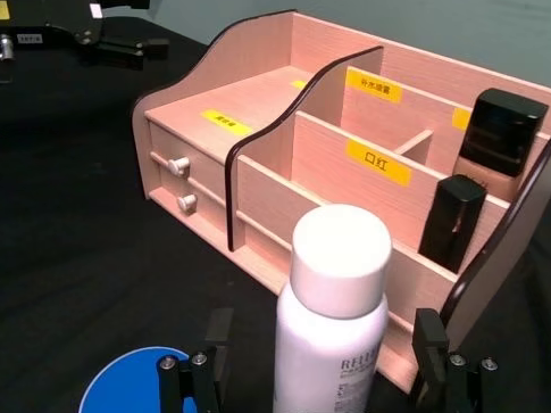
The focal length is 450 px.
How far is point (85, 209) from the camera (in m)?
0.381
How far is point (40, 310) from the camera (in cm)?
29.4
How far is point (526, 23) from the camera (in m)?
0.422
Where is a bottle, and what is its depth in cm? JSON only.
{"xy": [333, 303], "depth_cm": 15.2}
